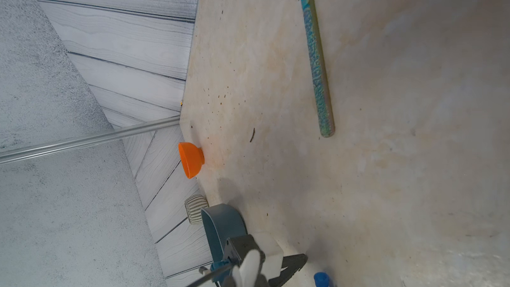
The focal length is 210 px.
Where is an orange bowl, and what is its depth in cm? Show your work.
Position in the image: (191, 153)
Opposite edges: (188, 142), (196, 174)
Size in pixels = √((196 - 188)² + (174 - 142)²) = 33 px
Actual size ≈ 9.3 cm
Depth = focal length × actual size / size in pixels = 210 × 9.3 / 33 = 59.2 cm
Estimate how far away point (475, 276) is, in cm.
12.4
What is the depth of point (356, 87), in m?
0.159
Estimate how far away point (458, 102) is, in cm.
11.1
